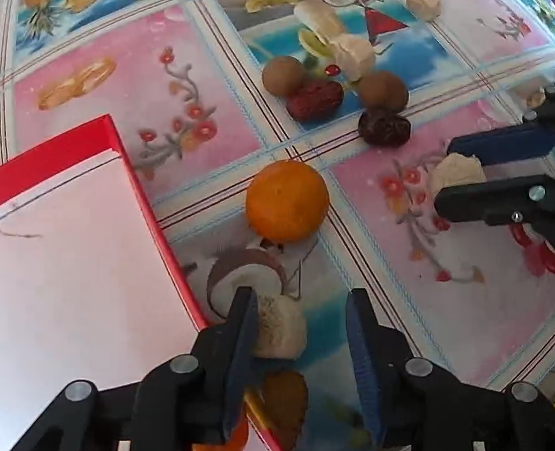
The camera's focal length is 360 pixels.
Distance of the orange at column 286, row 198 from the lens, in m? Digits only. 0.130
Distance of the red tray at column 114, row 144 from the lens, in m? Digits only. 0.137
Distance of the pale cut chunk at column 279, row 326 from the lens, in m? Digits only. 0.126
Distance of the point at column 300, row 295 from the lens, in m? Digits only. 0.143
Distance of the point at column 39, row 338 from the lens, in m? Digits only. 0.123
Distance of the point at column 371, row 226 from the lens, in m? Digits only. 0.154
